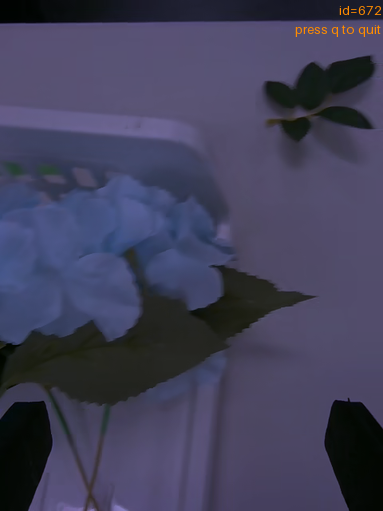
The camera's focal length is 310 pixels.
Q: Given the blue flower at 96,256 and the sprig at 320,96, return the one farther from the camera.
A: sprig
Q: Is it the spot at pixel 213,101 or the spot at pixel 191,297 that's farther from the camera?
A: spot at pixel 213,101
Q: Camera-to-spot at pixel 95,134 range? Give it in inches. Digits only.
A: 7.2
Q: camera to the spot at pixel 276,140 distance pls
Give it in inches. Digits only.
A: 12.4
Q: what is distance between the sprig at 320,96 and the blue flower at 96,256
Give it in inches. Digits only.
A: 11.8
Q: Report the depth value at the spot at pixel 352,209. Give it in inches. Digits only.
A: 11.6
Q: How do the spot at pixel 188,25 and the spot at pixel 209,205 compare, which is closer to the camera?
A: spot at pixel 209,205
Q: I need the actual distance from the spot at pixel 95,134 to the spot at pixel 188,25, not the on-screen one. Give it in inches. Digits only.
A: 10.4
